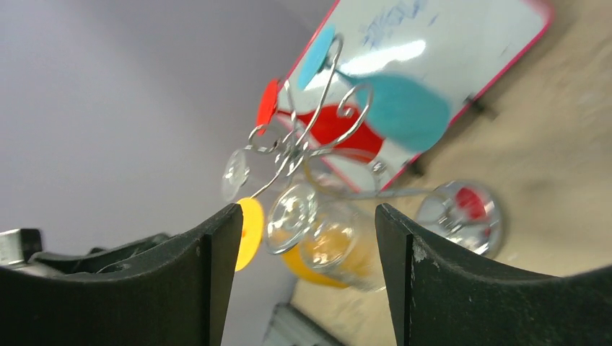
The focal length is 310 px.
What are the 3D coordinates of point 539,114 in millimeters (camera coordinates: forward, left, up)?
(455, -334, 94)

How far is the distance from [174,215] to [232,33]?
1.482ft

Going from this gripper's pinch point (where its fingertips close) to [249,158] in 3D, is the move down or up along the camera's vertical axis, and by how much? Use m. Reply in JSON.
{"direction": "up", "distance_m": 0.042}

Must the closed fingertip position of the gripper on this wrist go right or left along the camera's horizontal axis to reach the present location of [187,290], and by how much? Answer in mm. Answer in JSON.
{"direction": "left", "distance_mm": 32}

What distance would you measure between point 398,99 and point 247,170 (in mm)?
195

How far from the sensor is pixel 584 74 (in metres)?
0.424

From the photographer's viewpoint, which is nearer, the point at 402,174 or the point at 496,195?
the point at 496,195

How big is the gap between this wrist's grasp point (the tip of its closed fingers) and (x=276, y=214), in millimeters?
112

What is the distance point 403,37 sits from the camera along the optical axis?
531mm

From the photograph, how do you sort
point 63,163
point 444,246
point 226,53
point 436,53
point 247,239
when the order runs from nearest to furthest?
1. point 444,246
2. point 247,239
3. point 436,53
4. point 63,163
5. point 226,53

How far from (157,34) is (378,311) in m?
0.720

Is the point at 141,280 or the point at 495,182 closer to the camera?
the point at 141,280

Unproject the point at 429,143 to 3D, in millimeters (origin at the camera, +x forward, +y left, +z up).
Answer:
(367, -138, 41)

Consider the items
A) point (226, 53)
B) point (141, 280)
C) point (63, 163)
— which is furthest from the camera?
point (226, 53)

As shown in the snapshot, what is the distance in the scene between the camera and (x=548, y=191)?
1.350ft

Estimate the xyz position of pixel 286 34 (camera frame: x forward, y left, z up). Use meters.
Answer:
(0.826, 0.066, 0.381)

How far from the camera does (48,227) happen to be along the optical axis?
582mm

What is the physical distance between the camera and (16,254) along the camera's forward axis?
31.5 cm

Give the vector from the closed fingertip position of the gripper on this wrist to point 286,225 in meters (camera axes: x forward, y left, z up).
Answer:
(0.098, 0.018, -0.022)

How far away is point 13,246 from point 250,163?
0.267m

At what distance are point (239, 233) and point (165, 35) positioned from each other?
0.692m

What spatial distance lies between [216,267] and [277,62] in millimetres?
782

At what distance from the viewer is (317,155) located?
0.332 meters

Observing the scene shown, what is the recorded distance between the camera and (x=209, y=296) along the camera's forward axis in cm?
10.1

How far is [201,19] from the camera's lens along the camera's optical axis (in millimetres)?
714

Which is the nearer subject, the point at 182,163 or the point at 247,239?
the point at 247,239

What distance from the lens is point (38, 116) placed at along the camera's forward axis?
22.57 inches
